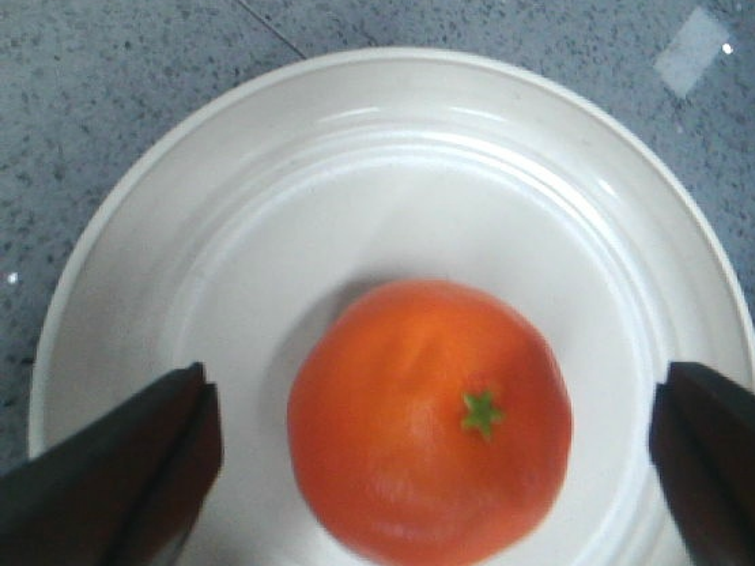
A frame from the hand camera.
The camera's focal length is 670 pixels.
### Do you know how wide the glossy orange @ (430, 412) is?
The breadth of the glossy orange @ (430, 412) is about 2.6 in.

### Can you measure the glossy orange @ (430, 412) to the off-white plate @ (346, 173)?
A string stretched from the glossy orange @ (430, 412) to the off-white plate @ (346, 173) would measure 3.6 in.

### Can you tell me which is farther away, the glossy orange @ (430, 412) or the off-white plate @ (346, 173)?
Of the glossy orange @ (430, 412) and the off-white plate @ (346, 173), the one farther from the camera is the off-white plate.

